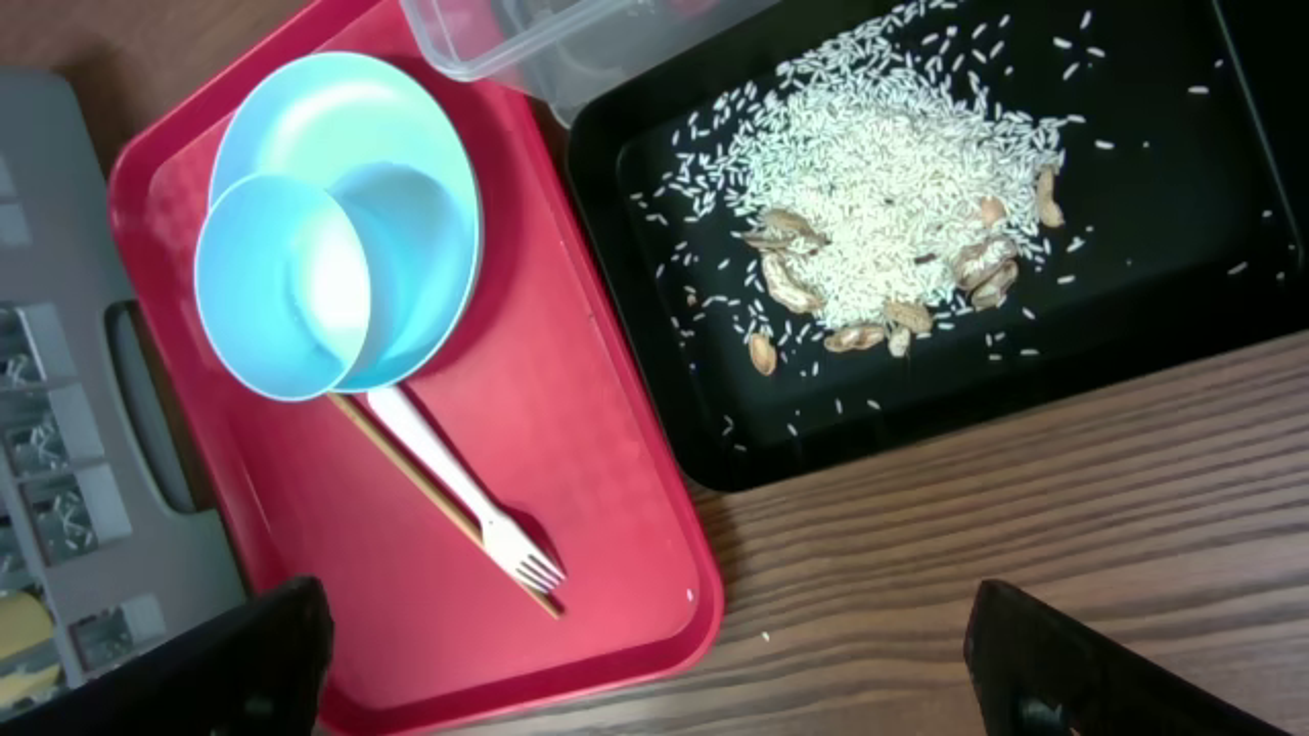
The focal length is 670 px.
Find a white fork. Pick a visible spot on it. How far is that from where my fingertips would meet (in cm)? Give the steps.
Where the fingertips would meet: at (646, 609), depth ≈ 9.5 cm
White fork: at (516, 553), depth ≈ 36.9 cm
Ahead = object depth - fingertip depth = 36.9 - 9.5 = 27.4 cm
Right of the fingertips ≈ -7.3 cm
Down from the fingertips ≈ 6.9 cm
Distance = √(ahead² + right² + down²) = √(27.4² + (-7.3)² + 6.9²) = 29.2 cm
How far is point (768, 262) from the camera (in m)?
0.311
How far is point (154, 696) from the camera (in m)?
0.062
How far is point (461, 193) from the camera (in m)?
0.351
